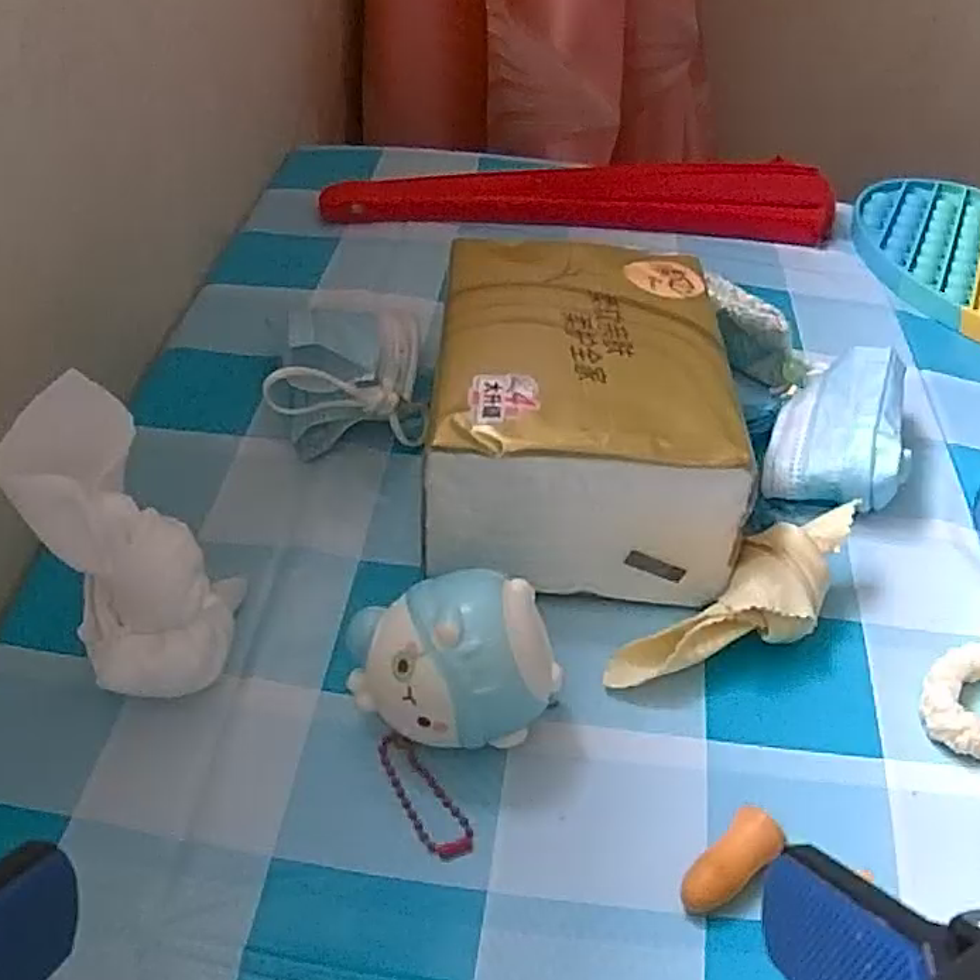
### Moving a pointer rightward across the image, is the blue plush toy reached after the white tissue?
yes

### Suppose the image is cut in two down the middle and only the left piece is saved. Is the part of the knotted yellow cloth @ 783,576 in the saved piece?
no

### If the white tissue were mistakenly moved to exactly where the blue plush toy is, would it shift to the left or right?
right

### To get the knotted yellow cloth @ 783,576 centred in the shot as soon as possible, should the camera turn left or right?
right

